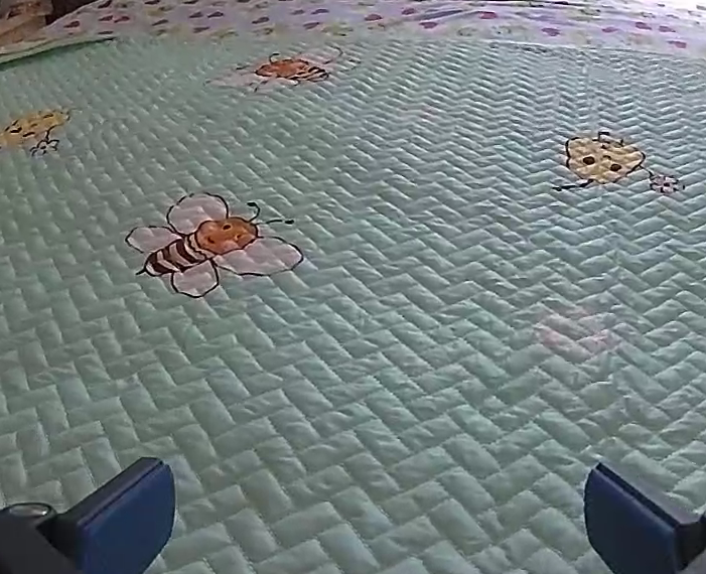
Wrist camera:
* **closest between the surface at (295, 370) and the surface at (472, 470):** the surface at (472, 470)
* **the surface at (295, 370) to the surface at (166, 107) dist:** 47.3 cm
* **depth difference (the surface at (84, 87) farther than the surface at (15, 491)):** 53.0 cm
